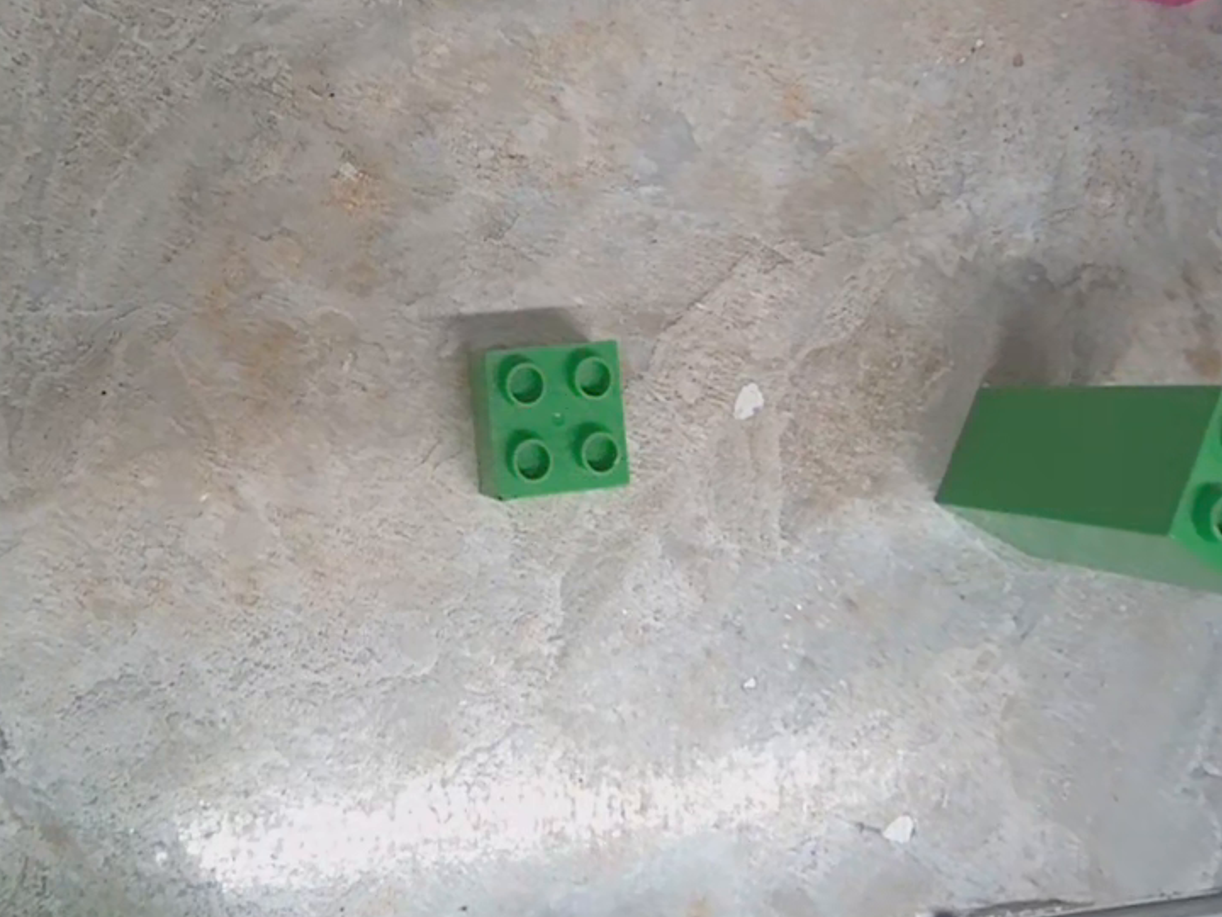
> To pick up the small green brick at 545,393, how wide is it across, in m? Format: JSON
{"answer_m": 0.033}
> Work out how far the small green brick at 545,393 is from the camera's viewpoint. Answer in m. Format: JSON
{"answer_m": 0.252}
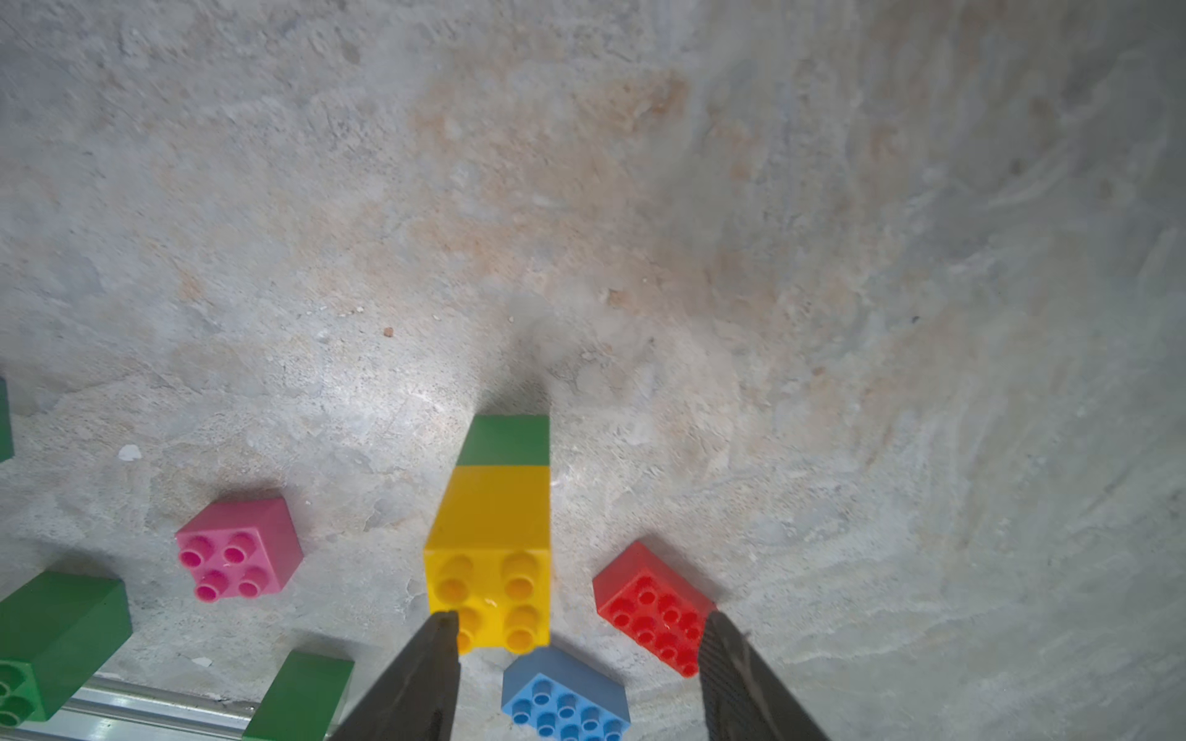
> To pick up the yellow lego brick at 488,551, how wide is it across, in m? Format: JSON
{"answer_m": 0.031}
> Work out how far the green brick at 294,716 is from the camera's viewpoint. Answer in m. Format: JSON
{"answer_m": 0.188}
